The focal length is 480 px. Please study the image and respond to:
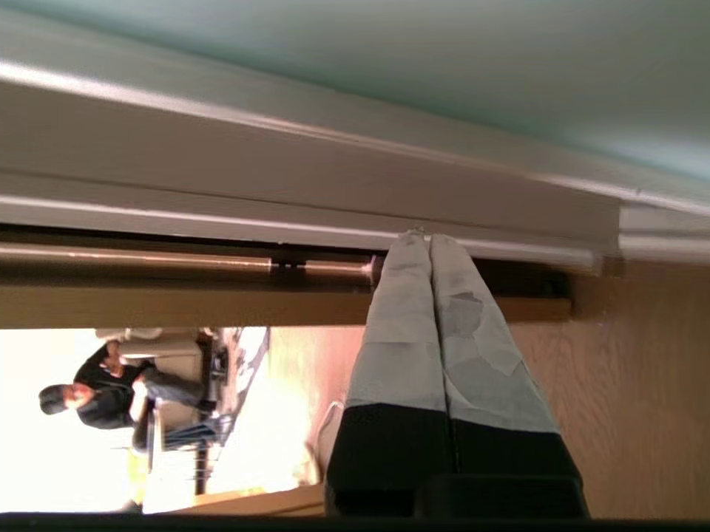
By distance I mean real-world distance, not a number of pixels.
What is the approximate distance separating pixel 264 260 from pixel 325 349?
1.356 m

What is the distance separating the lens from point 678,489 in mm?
657

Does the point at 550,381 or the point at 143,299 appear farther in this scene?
the point at 550,381

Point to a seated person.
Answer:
[112,396]

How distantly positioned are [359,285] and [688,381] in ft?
1.612

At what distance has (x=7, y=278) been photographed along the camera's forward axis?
1.539 ft

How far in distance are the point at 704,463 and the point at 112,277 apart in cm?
79.3

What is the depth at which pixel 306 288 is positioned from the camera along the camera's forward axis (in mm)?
622

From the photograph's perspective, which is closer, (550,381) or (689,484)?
(689,484)

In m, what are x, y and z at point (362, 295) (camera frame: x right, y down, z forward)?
(0.012, 0.040, 0.645)

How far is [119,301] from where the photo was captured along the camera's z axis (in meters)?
0.502

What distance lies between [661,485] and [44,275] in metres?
0.852

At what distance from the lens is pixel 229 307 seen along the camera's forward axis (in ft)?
1.848

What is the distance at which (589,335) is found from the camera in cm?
80.3

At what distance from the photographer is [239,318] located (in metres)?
0.573

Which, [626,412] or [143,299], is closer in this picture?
[143,299]

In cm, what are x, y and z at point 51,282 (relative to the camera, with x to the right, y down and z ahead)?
(-29.5, 1.6, 48.1)

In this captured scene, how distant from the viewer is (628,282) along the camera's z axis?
2.422 feet
